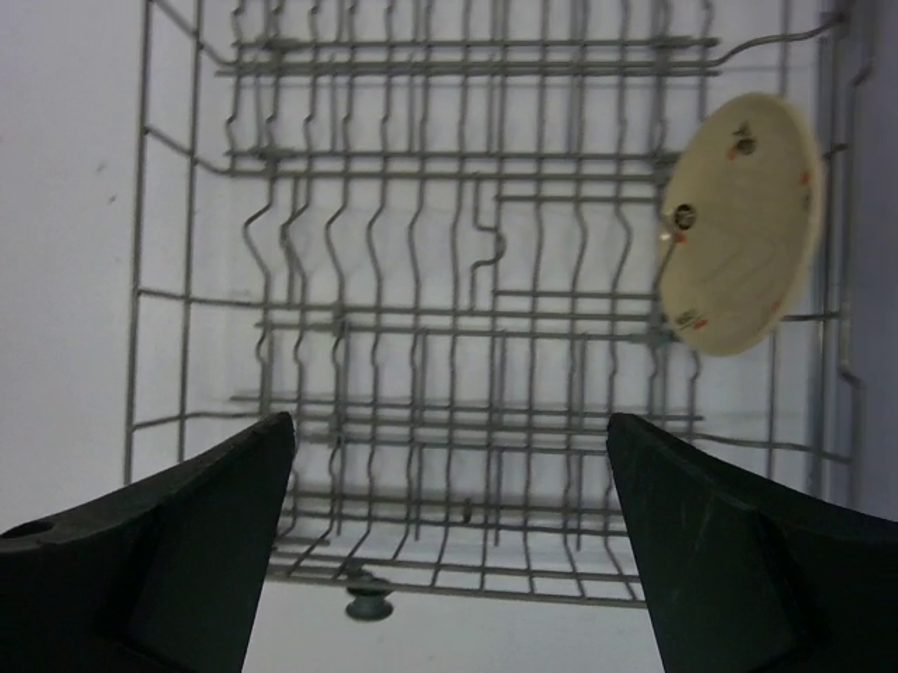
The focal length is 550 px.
Q: If the camera pans right, does the tan plate at (744, 196) leave the frame earlier or later than whatever is at the centre right now?
(A) earlier
(B) later
A: B
Q: Of the two upright gridlines in a rule-of-thirds overlay, which one, right or left, is more distant from the tan plate at (744, 196)?
(A) right
(B) left
A: B
